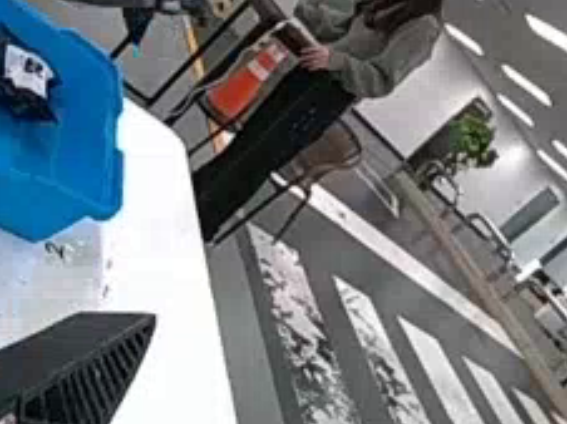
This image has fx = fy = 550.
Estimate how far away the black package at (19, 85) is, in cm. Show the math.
Physical size ≈ 6.6 cm
Opposite edges: (7, 109), (37, 53)
Size in pixels = √((37 − 7)² + (109 − 53)²) = 64 px
Depth = focal length × physical size / size in pixels = 550 × 6.6 / 64 = 56.7 cm
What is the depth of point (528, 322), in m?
6.863
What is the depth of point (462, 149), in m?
7.774
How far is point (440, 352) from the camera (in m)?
4.067
